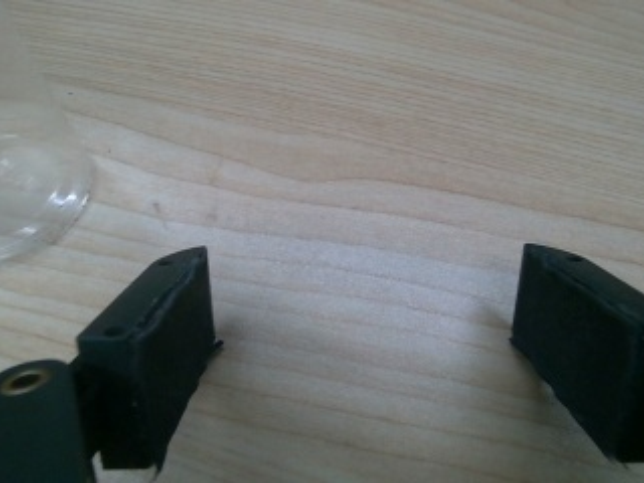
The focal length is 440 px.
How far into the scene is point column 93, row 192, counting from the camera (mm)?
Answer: 125 mm.
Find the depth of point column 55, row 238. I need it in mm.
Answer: 117 mm.
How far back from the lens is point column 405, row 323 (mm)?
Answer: 105 mm.
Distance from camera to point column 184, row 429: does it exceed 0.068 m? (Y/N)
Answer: Y.
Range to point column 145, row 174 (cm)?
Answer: 12.8 cm.
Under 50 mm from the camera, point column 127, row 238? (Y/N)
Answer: N.
